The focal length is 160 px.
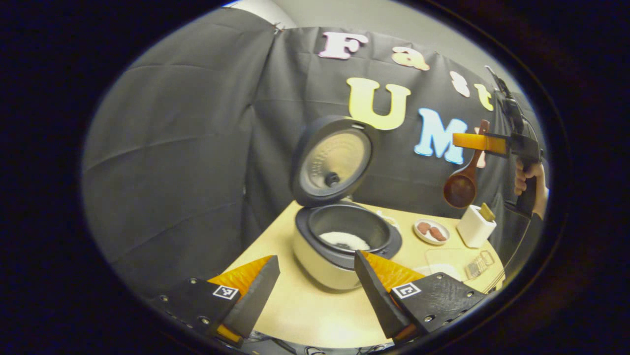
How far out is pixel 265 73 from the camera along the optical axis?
0.706m

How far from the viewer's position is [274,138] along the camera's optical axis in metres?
0.848

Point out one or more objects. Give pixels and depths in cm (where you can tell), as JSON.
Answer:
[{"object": "rice cooker", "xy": [320, 264], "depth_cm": 29.1}, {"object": "light wooden table", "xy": [305, 310]}, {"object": "clear container", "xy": [445, 261]}, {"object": "white chopstick holder", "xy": [474, 227]}, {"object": "small plate", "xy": [431, 230], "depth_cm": 60.5}, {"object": "wooden spoon", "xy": [462, 185]}]

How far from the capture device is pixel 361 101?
0.721 meters

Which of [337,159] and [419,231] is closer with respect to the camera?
[337,159]

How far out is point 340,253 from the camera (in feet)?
0.940

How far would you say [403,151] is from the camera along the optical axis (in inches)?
30.24

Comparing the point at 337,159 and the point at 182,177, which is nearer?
the point at 337,159

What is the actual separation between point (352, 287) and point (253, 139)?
3.061ft

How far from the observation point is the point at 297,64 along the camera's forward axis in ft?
2.243

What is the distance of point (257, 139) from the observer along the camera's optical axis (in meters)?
0.859

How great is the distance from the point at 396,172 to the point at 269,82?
95.7 centimetres

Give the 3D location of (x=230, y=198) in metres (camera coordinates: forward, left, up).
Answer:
(0.789, 0.485, -0.100)

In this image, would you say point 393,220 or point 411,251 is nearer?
point 411,251

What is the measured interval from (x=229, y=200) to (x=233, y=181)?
125 millimetres

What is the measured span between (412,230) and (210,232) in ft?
3.436

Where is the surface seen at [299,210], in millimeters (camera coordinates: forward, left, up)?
(437, 49, -90)

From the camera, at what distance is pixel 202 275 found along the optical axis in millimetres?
576
